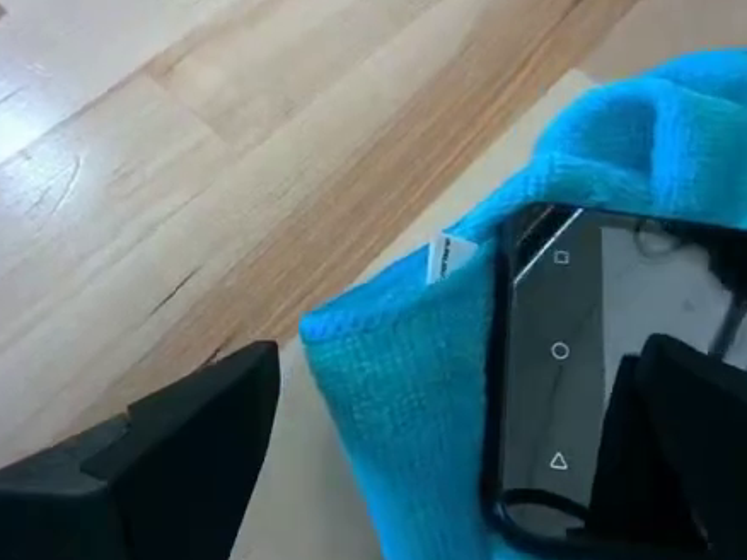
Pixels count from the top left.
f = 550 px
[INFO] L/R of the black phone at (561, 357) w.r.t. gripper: Right
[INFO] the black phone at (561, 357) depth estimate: 115mm
